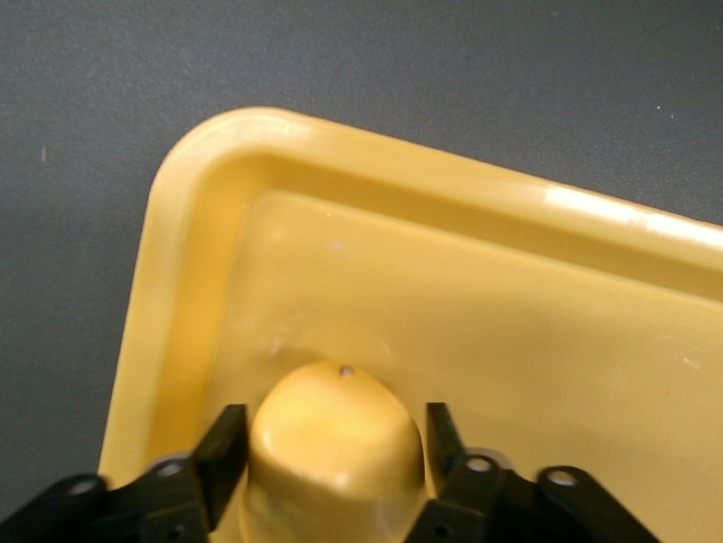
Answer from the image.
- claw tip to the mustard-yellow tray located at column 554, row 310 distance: 99 millimetres
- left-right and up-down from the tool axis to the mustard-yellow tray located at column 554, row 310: 86 millimetres right, 48 millimetres up
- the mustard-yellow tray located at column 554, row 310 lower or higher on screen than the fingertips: higher
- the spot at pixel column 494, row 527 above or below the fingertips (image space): below
